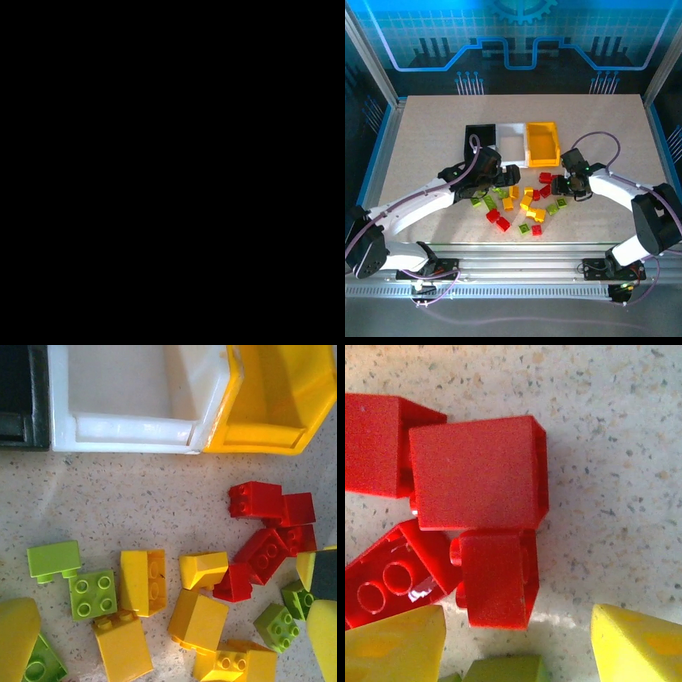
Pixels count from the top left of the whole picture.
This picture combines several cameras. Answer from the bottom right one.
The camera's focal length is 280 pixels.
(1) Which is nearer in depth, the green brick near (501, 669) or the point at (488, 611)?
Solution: The point at (488, 611).
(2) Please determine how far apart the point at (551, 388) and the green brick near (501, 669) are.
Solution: 4.4 inches.
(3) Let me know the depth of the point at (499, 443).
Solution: 3.0 inches.
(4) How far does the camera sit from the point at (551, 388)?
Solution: 4.0 inches.
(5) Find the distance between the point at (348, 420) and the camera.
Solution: 3.4 inches.
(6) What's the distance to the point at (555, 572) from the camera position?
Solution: 4.4 inches.
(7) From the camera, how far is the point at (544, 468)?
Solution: 3.9 inches.
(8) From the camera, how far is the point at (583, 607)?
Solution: 4.4 inches.
